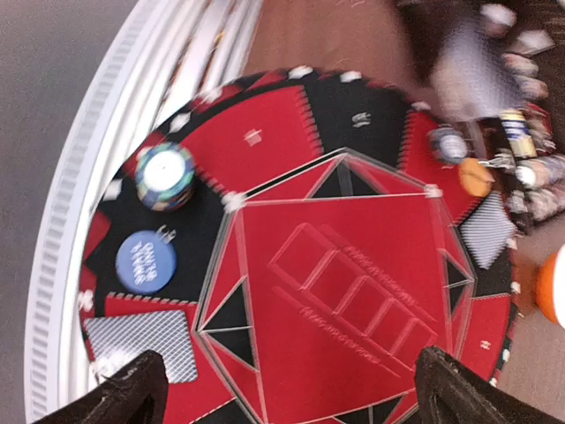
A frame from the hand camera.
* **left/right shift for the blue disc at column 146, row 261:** left by 0.111 m
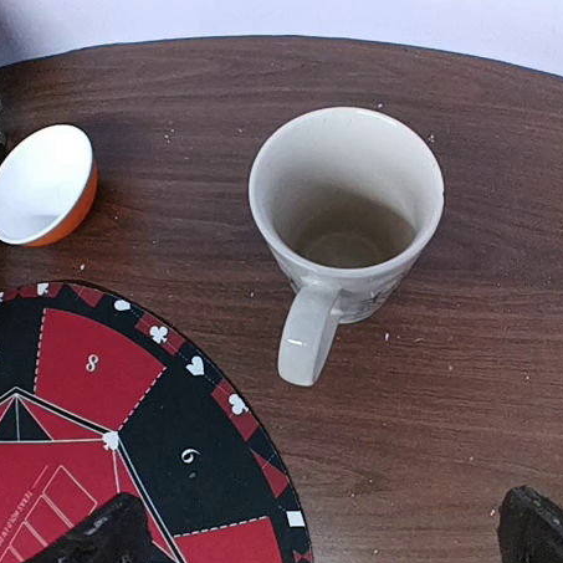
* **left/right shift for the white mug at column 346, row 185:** right by 0.016 m
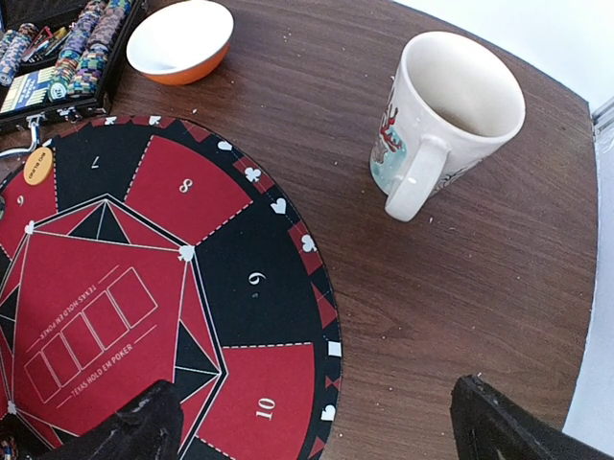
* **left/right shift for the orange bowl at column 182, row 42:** left by 0.151 m
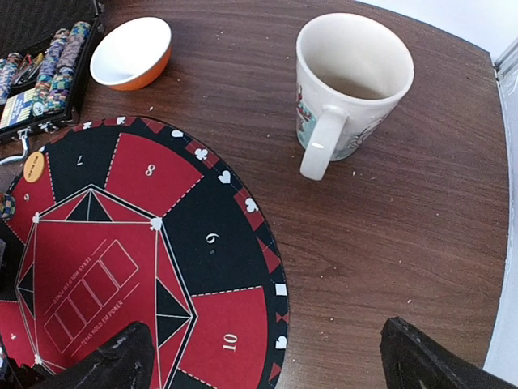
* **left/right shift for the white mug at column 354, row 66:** right by 0.088 m
